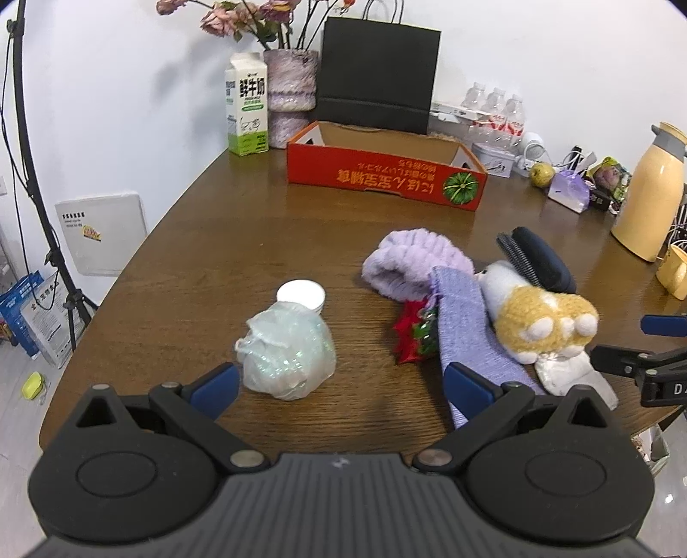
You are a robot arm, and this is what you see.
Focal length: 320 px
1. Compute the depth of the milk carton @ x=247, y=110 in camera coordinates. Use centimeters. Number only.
57.6
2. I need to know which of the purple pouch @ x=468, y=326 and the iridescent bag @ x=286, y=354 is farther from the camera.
purple pouch
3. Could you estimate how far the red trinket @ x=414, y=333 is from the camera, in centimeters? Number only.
22.2
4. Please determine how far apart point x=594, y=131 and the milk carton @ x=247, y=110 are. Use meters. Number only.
1.042
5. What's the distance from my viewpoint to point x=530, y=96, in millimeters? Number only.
678
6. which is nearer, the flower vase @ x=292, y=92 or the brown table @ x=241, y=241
brown table
